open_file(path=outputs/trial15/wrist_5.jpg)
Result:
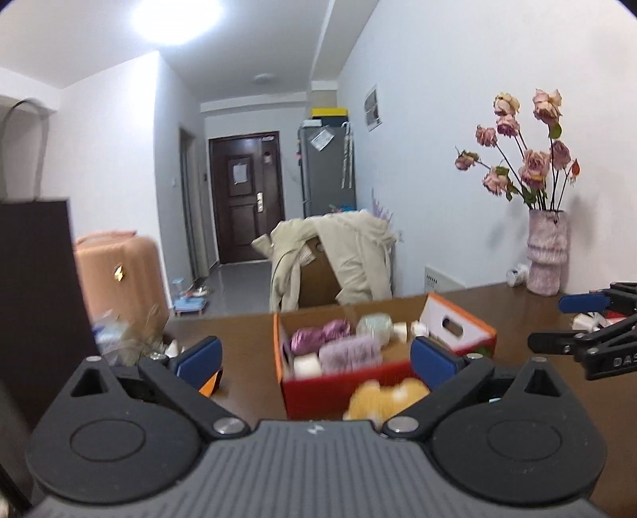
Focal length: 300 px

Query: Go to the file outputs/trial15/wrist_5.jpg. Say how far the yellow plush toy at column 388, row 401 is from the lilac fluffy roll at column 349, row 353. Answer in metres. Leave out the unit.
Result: 0.13
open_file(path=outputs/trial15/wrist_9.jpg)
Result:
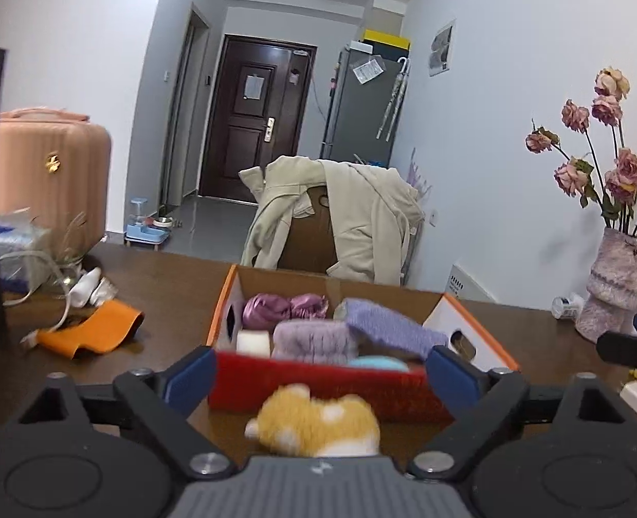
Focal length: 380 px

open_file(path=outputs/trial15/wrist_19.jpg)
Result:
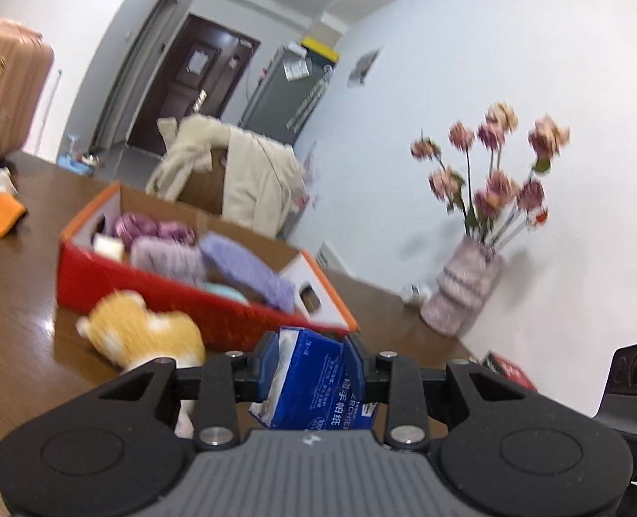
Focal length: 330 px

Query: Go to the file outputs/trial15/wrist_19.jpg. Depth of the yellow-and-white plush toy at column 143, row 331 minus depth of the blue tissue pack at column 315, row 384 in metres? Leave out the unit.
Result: 0.09
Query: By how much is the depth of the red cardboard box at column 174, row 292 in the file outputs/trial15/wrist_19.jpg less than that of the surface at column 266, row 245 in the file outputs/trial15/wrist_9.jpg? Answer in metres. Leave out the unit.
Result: 0.92
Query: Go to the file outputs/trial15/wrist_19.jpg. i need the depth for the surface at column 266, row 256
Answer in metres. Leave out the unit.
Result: 0.54
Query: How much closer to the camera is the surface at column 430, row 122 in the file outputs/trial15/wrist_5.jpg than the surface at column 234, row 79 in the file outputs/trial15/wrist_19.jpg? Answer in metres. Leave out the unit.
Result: 2.64
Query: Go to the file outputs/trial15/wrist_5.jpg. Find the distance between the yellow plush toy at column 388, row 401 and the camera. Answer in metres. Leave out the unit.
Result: 0.31
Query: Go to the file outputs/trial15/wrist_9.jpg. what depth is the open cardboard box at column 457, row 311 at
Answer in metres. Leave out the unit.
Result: 0.52
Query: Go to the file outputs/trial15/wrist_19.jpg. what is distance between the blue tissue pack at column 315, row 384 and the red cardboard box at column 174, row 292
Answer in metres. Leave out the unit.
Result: 0.19
